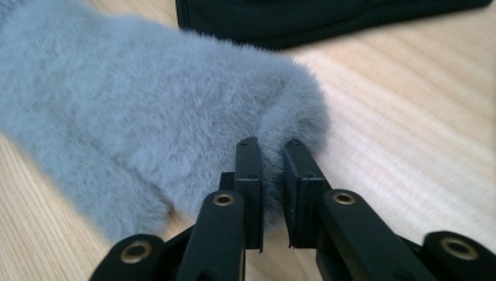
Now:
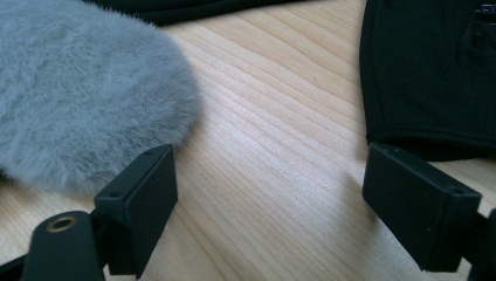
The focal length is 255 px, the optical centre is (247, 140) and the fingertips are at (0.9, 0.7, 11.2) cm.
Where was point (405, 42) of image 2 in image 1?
out of view
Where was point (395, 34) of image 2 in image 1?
out of view
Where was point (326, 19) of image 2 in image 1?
[463, 40]
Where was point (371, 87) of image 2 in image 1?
out of view
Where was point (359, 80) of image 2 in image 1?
out of view
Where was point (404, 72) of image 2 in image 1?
out of view
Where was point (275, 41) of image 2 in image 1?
[403, 70]
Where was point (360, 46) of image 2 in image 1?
out of view
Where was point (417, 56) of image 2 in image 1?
out of view
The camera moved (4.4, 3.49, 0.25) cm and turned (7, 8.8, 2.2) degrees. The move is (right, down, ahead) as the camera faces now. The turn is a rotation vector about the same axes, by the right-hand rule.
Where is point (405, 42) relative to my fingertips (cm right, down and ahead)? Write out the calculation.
In image 1: out of view, so can't triangulate
Depth ≈ 12.7 cm
Right of the camera = (x - centre x) * depth / focal length = (405 - 247) * 12.7 / 255 = 7.9 cm
Down from the camera = (y - centre y) * depth / focal length = (42 - 140) * 12.7 / 255 = -4.9 cm
Offset = (right, down, depth) - fingertips = (7.9, -4.9, 12.7) - (0.9, 0.7, 11.2) = (7.0, -5.6, 1.5) cm
Would closing now pinch that exact spot? no
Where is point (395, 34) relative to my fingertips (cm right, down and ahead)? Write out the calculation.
In image 1: out of view, so can't triangulate
Depth ≈ 13.0 cm
Right of the camera = (x - centre x) * depth / focal length = (395 - 247) * 13.0 / 255 = 7.5 cm
Down from the camera = (y - centre y) * depth / focal length = (34 - 140) * 13.0 / 255 = -5.4 cm
Offset = (right, down, depth) - fingertips = (7.5, -5.4, 13.0) - (0.9, 0.7, 11.2) = (6.6, -6.1, 1.8) cm
Would closing now pinch that exact spot? no
